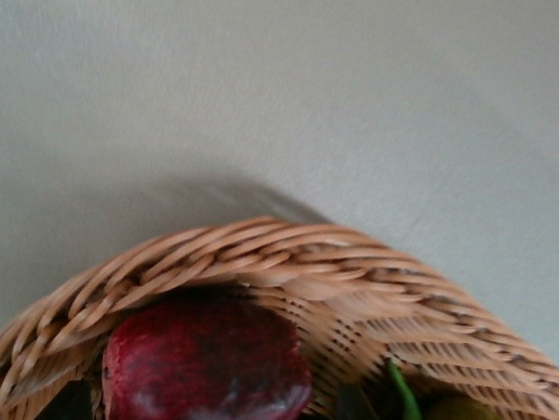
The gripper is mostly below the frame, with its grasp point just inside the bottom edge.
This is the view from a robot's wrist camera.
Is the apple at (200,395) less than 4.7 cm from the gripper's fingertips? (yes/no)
yes
